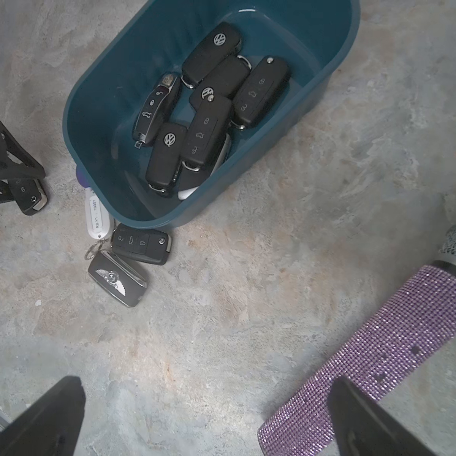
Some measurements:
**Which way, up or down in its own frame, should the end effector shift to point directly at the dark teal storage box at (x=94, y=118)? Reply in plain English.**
It's up.

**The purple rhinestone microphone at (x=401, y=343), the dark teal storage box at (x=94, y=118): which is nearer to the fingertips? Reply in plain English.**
The closer one is the purple rhinestone microphone.

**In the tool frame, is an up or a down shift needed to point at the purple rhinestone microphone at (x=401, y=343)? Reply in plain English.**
Go down.

